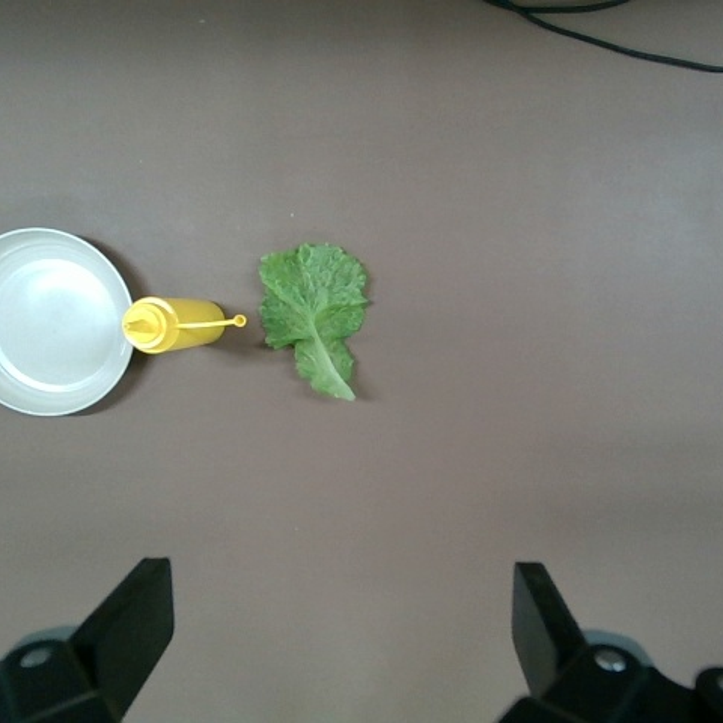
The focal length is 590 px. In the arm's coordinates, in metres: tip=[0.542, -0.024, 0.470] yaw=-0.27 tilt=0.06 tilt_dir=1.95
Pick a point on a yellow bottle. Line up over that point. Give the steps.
Yellow bottle: pixel (170, 323)
Where the gripper would land: (386, 387)
Offset right in the picture: about -0.176 m
Offset up in the picture: about 0.073 m
Picture right, in the arm's axes = (cos(yaw), sin(yaw)) = (cos(-0.27), sin(-0.27)) = (0.964, -0.267)
Picture up, in the arm's axes = (-sin(yaw), cos(yaw)) = (0.267, 0.964)
Move = offset right * picture right + offset up * picture up = -0.176 * (0.964, -0.267) + 0.073 * (0.267, 0.964) = (-0.150, 0.117) m
New position = tip + move = (0.542, -0.024) + (-0.150, 0.117) = (0.392, 0.093) m
Distance to move = sqrt((-0.150)^2 + 0.117^2) = 0.190 m
Lined up before the move (within 0.02 m)? 0.190 >= 0.02, so no
